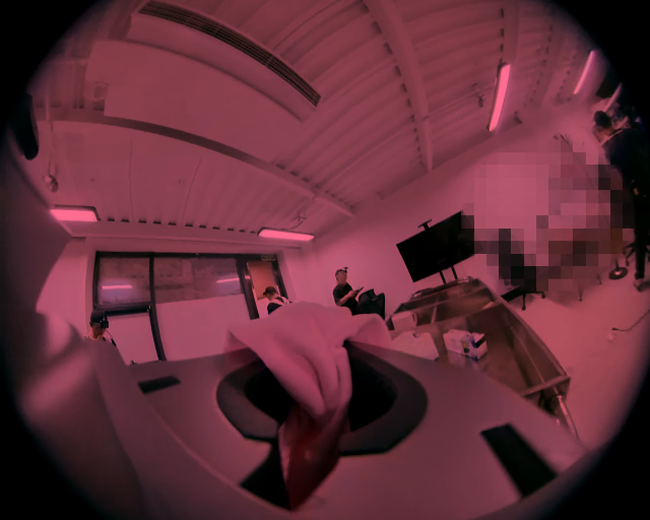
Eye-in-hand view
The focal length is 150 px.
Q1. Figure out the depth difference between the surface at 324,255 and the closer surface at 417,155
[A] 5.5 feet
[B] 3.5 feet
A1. A

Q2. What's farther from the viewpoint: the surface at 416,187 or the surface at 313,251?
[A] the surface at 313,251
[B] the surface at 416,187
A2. A

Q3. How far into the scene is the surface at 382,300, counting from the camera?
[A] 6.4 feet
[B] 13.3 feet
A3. A

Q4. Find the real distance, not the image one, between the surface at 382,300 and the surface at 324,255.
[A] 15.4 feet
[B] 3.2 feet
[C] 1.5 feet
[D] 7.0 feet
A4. D

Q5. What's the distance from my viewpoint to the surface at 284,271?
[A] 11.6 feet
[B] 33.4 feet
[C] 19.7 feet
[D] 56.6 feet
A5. A

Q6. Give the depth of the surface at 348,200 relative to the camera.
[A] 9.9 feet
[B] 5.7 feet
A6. A

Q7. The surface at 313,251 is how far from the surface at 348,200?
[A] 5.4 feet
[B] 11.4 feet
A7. A

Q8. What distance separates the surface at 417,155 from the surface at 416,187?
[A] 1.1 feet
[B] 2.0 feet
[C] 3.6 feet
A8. B

